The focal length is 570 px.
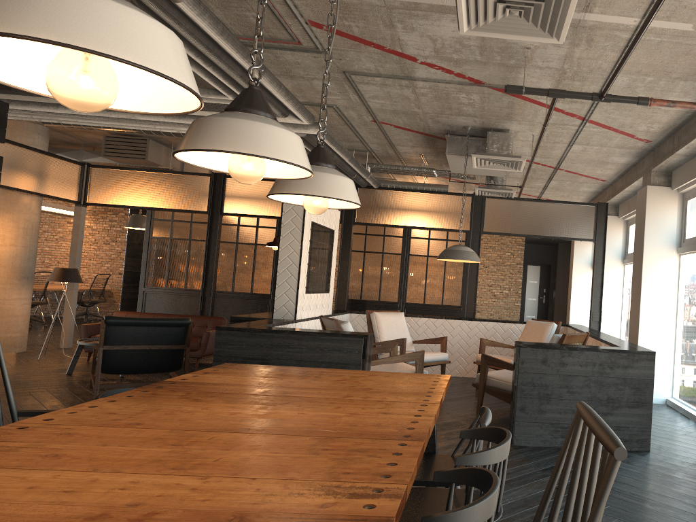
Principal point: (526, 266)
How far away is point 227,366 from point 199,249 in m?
7.90

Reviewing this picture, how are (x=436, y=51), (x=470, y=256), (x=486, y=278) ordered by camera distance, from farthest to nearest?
(x=486, y=278)
(x=470, y=256)
(x=436, y=51)

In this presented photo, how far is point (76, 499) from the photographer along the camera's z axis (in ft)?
3.62

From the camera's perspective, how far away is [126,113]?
550 centimetres

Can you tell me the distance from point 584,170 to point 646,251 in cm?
194

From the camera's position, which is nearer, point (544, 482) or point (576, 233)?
point (544, 482)

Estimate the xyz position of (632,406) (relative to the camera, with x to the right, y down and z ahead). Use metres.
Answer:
(0.87, 1.16, 4.68)

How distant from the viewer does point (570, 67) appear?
4.61 meters

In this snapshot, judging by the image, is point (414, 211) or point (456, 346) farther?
point (414, 211)

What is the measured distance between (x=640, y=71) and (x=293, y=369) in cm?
344

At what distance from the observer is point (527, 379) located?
462 centimetres

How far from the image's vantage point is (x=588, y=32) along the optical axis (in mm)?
3975

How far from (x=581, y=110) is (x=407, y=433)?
4525mm

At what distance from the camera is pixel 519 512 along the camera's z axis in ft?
10.5

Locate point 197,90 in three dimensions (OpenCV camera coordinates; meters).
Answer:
(-0.59, -0.31, 1.01)

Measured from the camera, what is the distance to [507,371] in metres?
5.67

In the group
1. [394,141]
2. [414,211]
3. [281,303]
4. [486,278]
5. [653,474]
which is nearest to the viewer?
[653,474]

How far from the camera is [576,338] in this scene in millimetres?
5312

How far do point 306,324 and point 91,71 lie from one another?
212 inches

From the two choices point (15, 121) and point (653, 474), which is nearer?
point (653, 474)

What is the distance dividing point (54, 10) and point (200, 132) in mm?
675

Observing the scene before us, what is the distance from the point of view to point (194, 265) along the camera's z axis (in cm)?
951

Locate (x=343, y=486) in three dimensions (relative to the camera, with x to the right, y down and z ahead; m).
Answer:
(-0.41, 0.49, 1.26)
